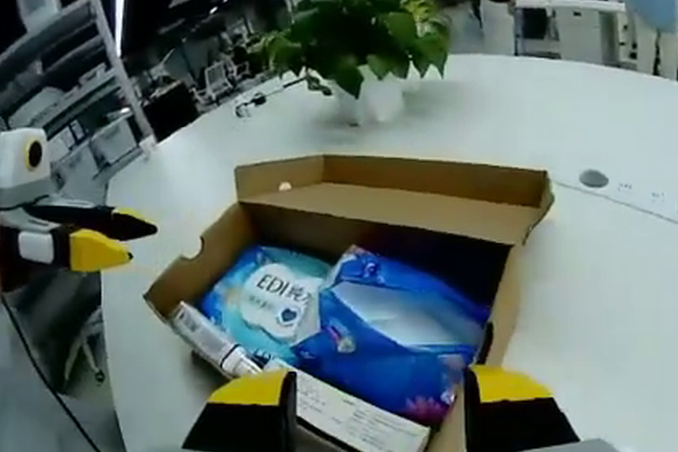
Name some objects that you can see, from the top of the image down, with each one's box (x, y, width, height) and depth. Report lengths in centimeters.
- white office chair: [203, 60, 31, 41], 464.0 cm
- blue wet wipes pack: [198, 246, 134, 121], 30.4 cm
- blue wet wipes pack: [295, 248, 195, 177], 19.9 cm

